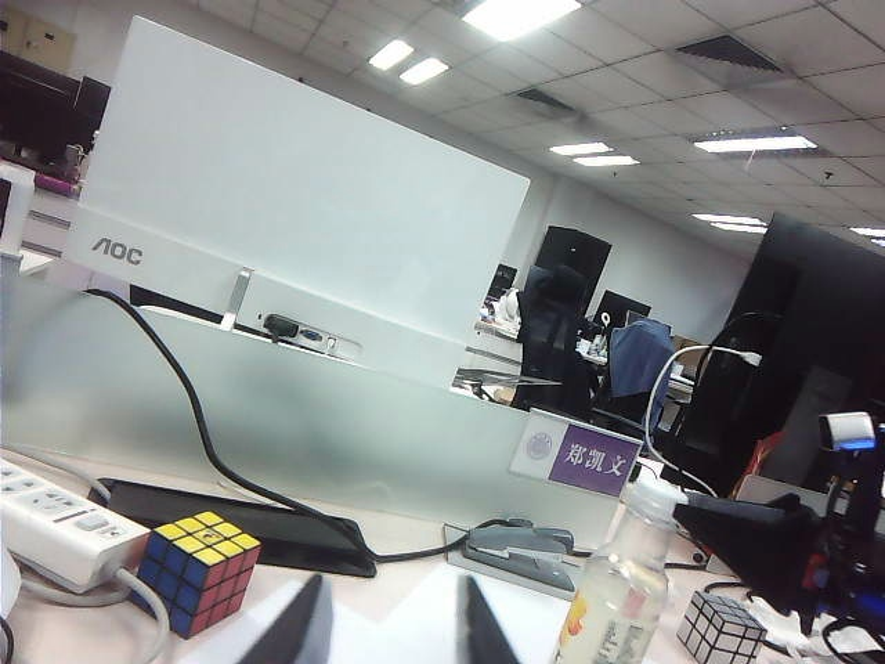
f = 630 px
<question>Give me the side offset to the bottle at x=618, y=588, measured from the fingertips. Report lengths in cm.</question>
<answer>13.0 to the right</answer>
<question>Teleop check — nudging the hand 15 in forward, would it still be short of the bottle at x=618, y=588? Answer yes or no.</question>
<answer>No.</answer>
